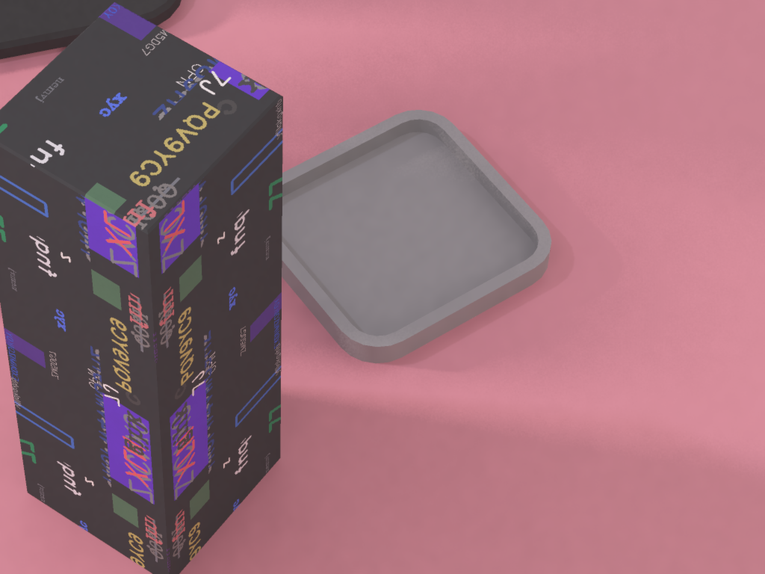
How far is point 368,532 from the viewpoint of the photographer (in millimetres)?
933

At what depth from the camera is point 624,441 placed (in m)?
0.961

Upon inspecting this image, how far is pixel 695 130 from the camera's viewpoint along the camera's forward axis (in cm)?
105.6

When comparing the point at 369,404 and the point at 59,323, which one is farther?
the point at 369,404

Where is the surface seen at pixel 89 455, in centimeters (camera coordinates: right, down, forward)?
(-10.2, 5.9, 88.2)

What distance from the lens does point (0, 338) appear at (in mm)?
979

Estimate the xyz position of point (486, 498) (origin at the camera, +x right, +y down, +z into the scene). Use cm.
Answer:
(3.9, 7.9, 94.4)

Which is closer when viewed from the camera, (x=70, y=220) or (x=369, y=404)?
(x=70, y=220)

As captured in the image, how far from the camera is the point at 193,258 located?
0.788 meters

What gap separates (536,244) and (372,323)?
7.6 cm

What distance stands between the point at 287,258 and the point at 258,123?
218mm

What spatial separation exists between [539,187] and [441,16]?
0.101m

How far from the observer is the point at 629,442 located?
96.1 cm

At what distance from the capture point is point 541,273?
100.4cm

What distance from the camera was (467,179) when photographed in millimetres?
1031

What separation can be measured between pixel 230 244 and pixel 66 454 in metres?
0.128

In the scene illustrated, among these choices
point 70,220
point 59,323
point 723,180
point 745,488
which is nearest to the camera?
point 70,220
